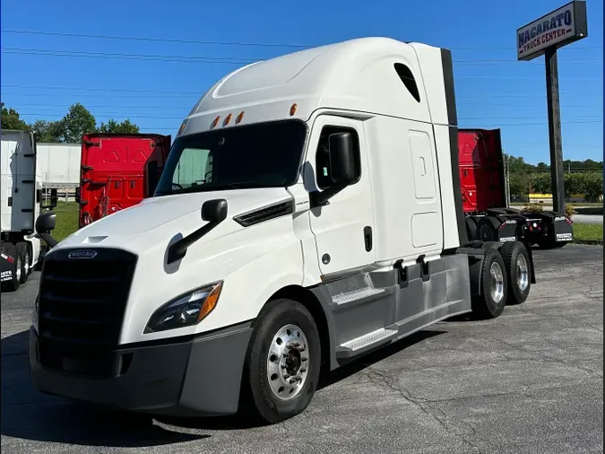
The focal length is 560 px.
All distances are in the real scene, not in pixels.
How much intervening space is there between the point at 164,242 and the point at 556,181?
22.5 m

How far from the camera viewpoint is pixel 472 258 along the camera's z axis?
8219 millimetres

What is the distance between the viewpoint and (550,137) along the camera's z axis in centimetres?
2366

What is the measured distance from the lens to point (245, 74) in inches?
250

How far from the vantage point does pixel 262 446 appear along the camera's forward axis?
4.10 meters

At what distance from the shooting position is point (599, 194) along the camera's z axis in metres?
78.2

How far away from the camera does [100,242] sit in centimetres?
419

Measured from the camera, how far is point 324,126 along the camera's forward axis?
5352mm

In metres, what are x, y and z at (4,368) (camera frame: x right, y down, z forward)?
(-3.28, 1.56, 6.16)

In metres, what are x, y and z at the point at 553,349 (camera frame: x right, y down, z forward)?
(2.97, 1.45, 6.61)

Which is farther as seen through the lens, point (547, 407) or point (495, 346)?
point (495, 346)

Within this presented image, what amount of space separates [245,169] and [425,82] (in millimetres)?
3095

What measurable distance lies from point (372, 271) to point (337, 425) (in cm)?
180

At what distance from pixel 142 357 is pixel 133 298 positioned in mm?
417

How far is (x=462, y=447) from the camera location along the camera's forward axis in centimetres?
399

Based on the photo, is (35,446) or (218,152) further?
(218,152)

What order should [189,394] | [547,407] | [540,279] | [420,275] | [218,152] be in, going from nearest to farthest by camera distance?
[189,394] → [547,407] → [218,152] → [420,275] → [540,279]

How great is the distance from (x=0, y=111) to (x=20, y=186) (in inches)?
418

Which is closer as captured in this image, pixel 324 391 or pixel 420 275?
pixel 324 391

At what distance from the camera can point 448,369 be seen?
5922 millimetres

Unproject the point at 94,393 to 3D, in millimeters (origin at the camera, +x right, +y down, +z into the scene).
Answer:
(-1475, 1180, 3959)

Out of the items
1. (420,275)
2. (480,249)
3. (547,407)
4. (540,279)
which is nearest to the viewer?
(547,407)

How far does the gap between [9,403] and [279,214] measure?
10.2ft
